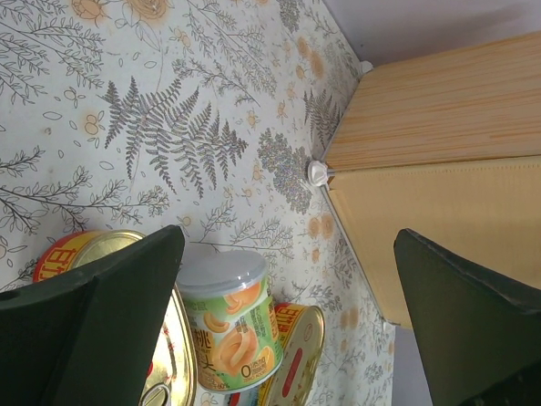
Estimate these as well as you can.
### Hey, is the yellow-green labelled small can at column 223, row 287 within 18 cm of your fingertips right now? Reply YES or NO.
YES

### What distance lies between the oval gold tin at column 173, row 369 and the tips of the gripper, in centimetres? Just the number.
15.7

